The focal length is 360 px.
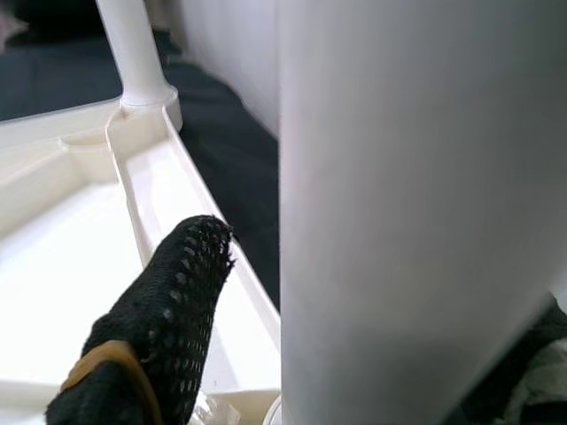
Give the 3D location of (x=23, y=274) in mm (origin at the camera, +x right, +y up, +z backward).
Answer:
(-168, -44, -233)

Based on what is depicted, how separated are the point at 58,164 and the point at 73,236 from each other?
65 millimetres

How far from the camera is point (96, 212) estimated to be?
28.1cm

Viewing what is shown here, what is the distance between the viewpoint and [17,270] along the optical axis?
0.236 meters

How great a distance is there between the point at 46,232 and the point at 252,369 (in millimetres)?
192

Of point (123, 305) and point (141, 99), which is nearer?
point (123, 305)

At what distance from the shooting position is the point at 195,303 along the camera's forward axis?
0.069m

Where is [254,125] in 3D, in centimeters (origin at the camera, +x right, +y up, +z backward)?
(-2.9, 9.5, -40.7)

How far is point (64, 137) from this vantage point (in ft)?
1.019

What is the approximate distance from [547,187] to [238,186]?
0.276 meters

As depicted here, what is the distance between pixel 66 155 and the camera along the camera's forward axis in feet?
0.941

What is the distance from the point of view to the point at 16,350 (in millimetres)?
193

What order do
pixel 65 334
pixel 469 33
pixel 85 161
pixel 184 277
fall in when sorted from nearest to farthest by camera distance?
pixel 469 33
pixel 184 277
pixel 65 334
pixel 85 161

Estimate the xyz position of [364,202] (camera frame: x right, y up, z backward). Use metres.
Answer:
(0.013, 0.001, -0.053)

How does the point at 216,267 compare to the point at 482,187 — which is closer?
the point at 482,187

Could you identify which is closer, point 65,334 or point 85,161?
point 65,334

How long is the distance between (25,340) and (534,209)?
0.793 ft

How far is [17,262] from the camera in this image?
0.241 m

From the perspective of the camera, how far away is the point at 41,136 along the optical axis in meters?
0.310

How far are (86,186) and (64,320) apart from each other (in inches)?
5.01

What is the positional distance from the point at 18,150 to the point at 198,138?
0.158 meters

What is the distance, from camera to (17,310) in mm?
213

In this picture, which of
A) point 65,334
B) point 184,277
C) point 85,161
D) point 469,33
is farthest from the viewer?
point 85,161
